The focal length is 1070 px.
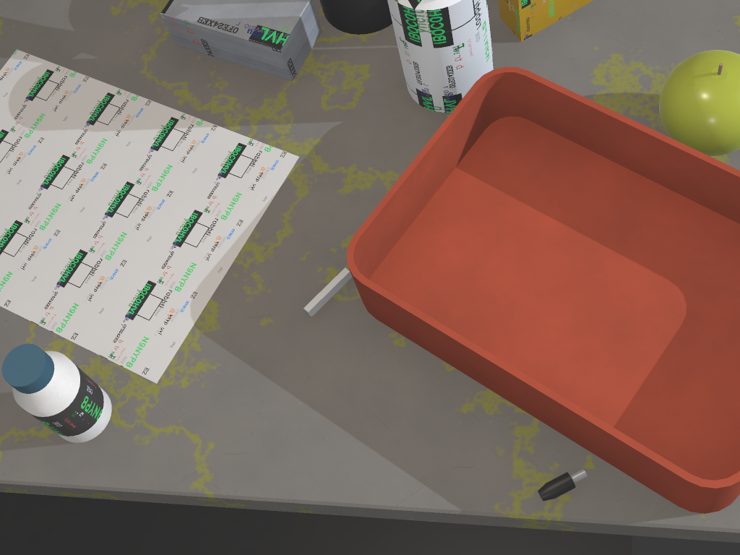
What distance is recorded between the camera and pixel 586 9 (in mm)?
858

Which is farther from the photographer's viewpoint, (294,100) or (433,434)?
(294,100)

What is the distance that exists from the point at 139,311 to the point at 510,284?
0.277 meters

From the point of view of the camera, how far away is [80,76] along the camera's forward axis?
91.7 cm

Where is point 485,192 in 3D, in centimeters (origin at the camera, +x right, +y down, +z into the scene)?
(8.6, -6.3, 79.5)

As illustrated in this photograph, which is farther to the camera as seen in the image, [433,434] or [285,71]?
[285,71]

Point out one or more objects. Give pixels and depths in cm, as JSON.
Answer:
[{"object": "plug", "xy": [561, 485], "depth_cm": 67.9}]

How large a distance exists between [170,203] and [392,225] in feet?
0.624

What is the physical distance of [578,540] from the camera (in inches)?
59.97

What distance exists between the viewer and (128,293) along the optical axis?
0.811m

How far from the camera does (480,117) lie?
80.0 cm

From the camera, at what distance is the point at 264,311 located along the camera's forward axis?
785 millimetres

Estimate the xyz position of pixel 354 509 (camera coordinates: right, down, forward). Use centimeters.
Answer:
(-1.0, 15.6, 71.6)

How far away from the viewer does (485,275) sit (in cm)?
76.4

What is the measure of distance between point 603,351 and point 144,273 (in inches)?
13.70

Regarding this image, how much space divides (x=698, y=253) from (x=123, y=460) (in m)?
0.429

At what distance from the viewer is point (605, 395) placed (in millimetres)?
709

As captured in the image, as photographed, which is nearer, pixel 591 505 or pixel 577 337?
pixel 591 505
